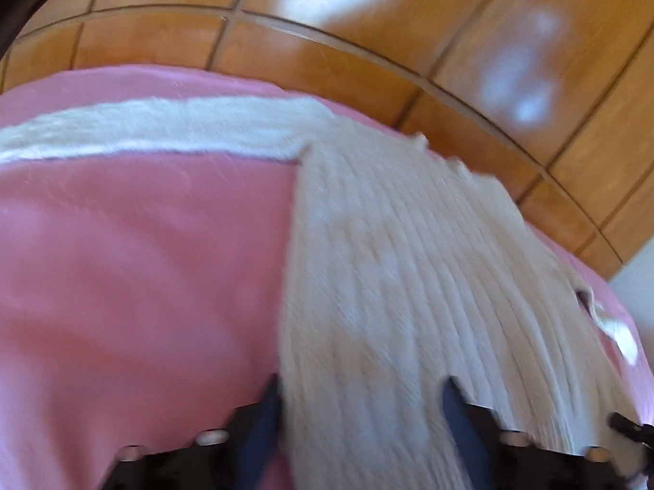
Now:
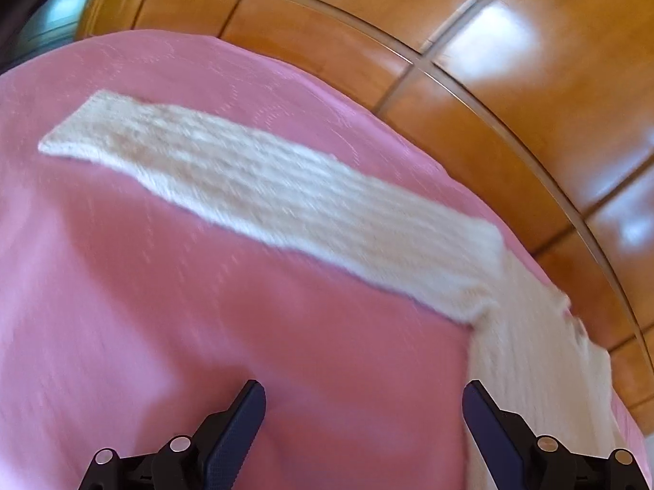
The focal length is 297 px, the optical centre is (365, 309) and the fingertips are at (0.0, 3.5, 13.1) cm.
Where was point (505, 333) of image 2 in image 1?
[335, 153]
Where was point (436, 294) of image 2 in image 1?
[254, 145]
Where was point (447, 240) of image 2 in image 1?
[262, 114]
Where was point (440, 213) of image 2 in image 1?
[252, 101]
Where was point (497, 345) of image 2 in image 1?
[324, 160]
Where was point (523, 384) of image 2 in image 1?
[369, 186]
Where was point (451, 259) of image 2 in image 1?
[266, 122]
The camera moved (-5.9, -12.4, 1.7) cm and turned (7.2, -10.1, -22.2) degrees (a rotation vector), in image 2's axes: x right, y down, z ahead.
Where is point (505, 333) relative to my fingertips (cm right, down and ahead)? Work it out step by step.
Match in image 1: (335, 153)
Lens distortion: too large to triangulate
Estimated depth ≈ 23.8 cm
Right of the camera ≈ 12.3 cm
Down from the camera ≈ 2.1 cm
From the fingertips = (right, down, depth) - fingertips = (12.3, 2.1, 23.8) - (0.0, 3.5, 13.1) = (12.3, -1.4, 10.7) cm
Would closing now pinch that exact spot? no
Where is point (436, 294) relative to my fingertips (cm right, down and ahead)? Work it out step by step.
Match in image 1: (254, 145)
Lens distortion: too large to triangulate
Estimated depth ≈ 22.9 cm
Right of the camera = (x - centre x) × depth / focal length = (436 - 365) × 22.9 / 297 = 5.5 cm
Down from the camera = (y - centre y) × depth / focal length = (294 - 309) × 22.9 / 297 = -1.2 cm
From the fingertips = (right, down, depth) - fingertips = (5.5, -1.2, 22.9) - (0.0, 3.5, 13.1) = (5.5, -4.7, 9.8) cm
Would closing now pinch that exact spot? no
